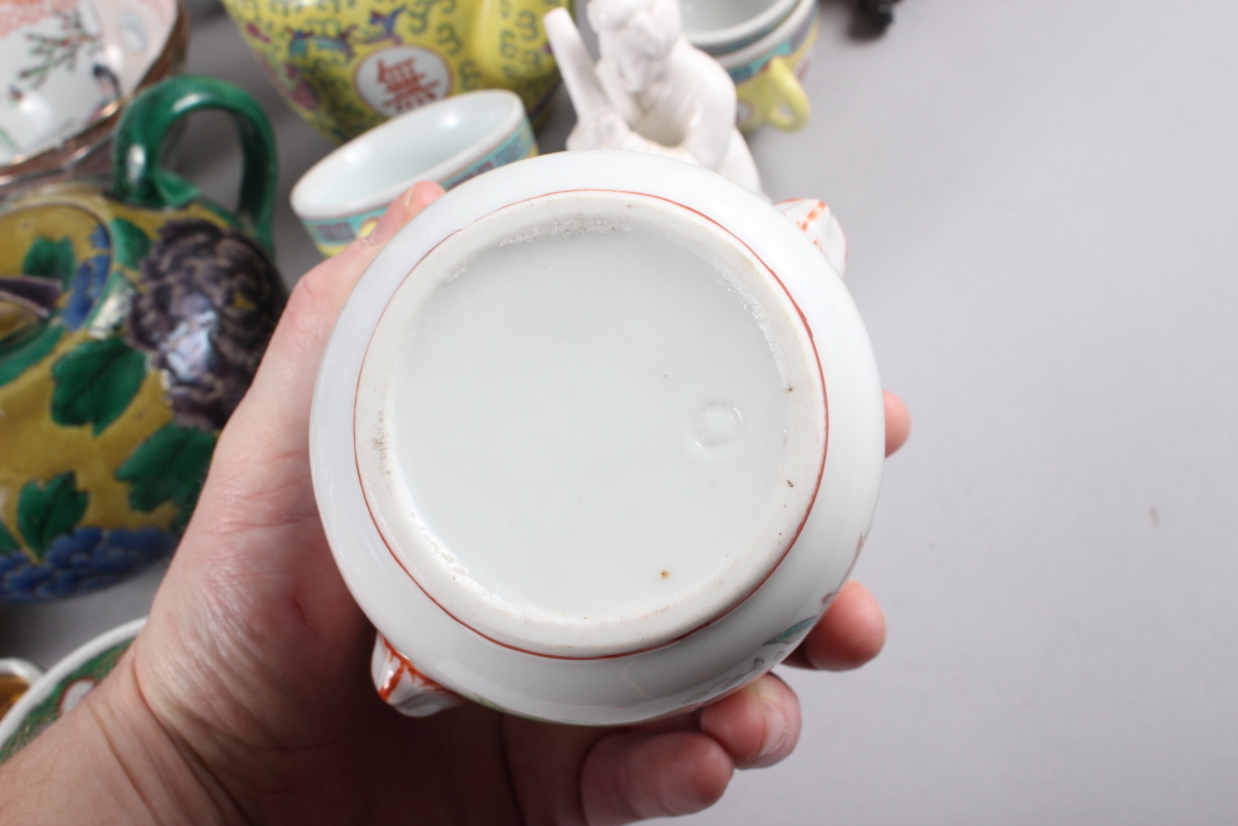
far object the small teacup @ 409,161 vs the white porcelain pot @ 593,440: small teacup
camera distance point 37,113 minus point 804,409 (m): 0.192
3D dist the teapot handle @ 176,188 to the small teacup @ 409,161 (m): 0.068
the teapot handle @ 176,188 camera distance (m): 0.297
